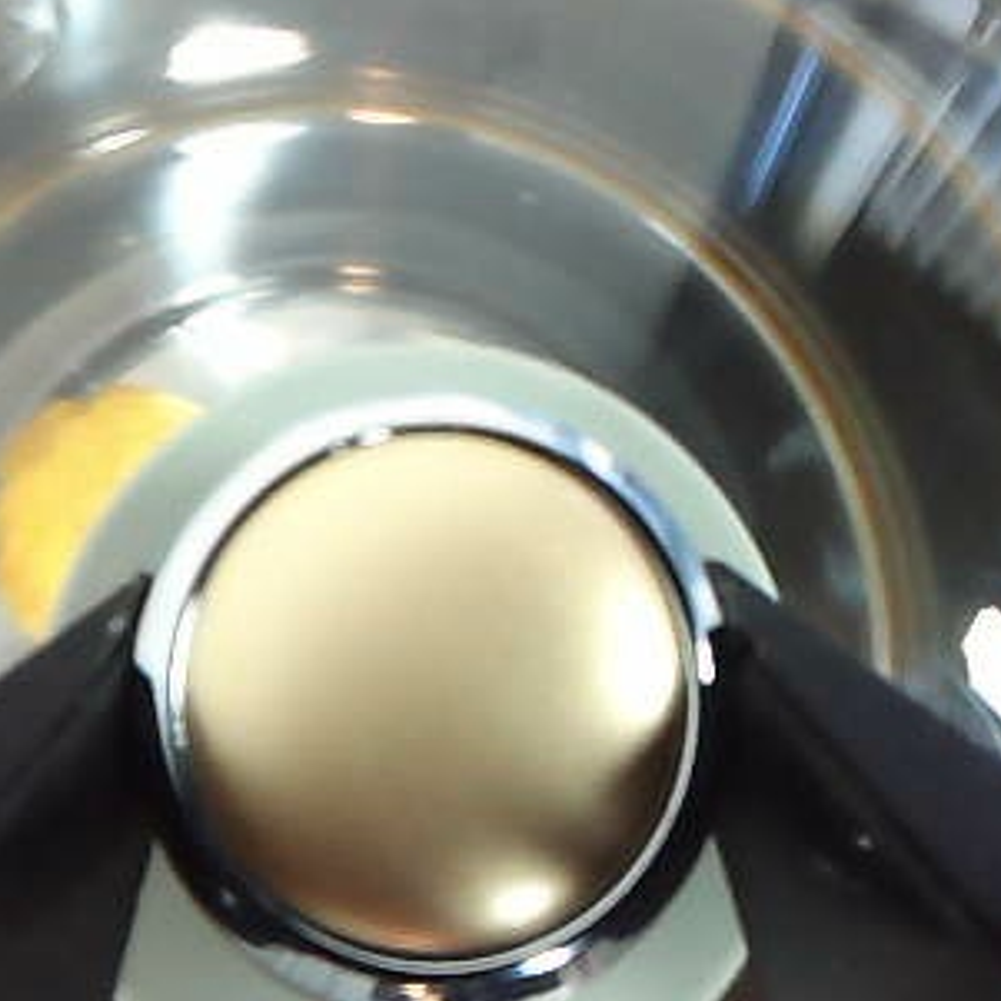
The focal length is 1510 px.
Edge to edge, the shiny round knob spans 0.035 m.
The z-distance from the camera to the lid is 0.185 m.
